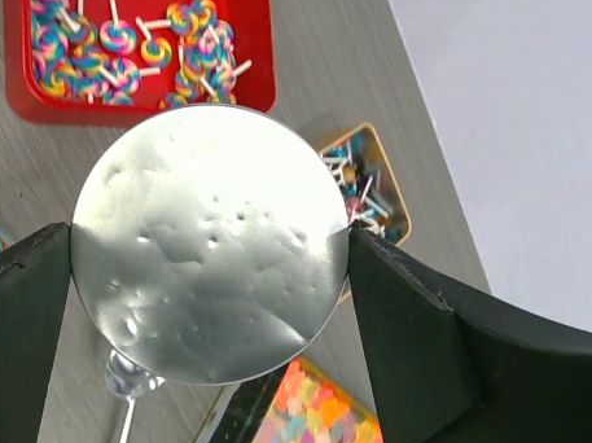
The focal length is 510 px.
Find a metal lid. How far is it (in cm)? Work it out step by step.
Position in the image: (211, 237)
Edges: (209, 105), (209, 384)
Size in pixels = 384 - 105 = 279 px
Actual size ~ 8.0 cm
Distance = focal length * actual size / size in pixels = 510 * 8.0 / 279 = 14.6 cm
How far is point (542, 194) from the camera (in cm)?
52.9
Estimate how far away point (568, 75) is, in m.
0.466
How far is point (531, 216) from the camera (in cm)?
54.6
